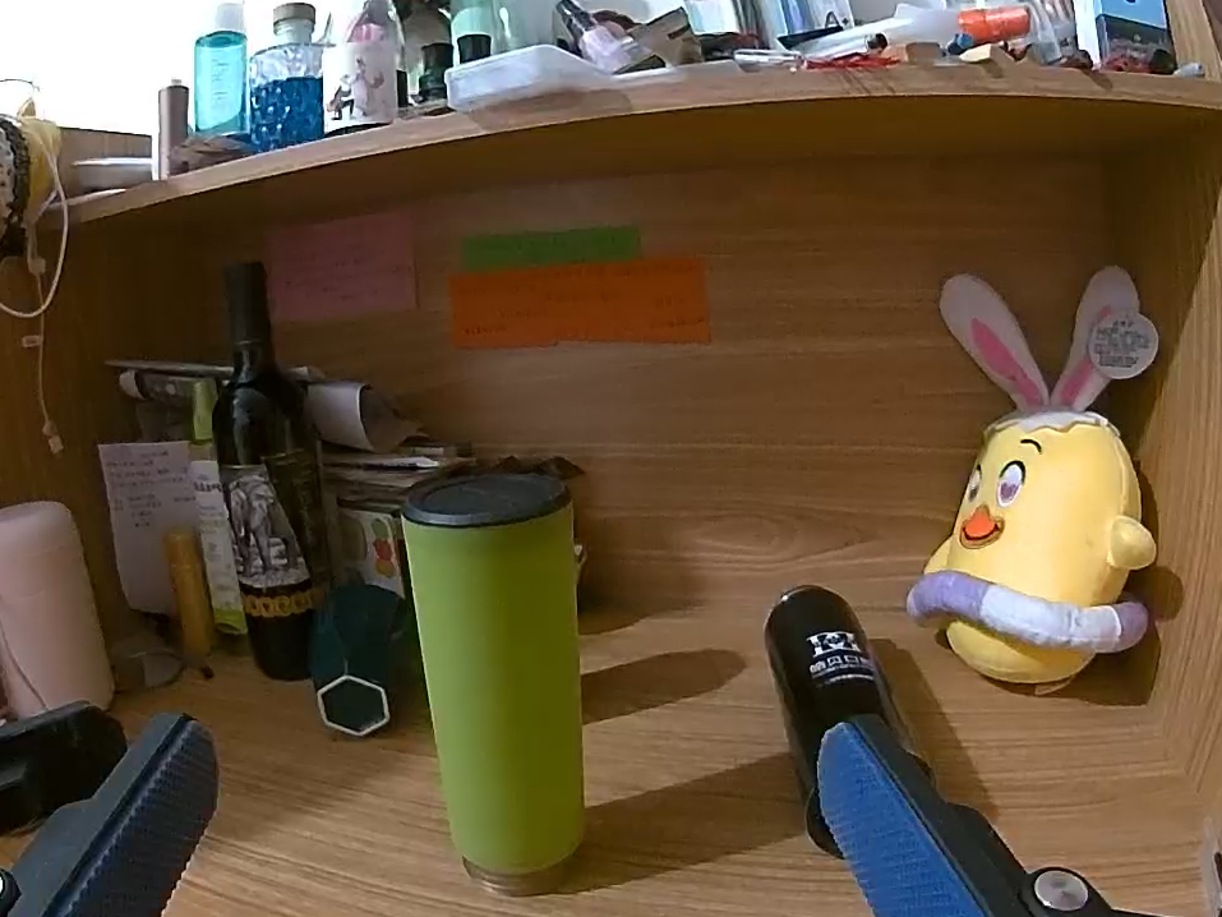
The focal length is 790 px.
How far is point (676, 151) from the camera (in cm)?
45.8
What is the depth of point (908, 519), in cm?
55.7
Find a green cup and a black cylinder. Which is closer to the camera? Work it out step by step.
Green cup: at (489, 543), depth ≈ 27.6 cm
Black cylinder: at (822, 664), depth ≈ 38.8 cm
Comparison: 27.6 < 38.8
Closer to the camera: green cup
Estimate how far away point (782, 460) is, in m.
0.579
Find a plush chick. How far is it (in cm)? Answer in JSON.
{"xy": [1050, 525], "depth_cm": 38.3}
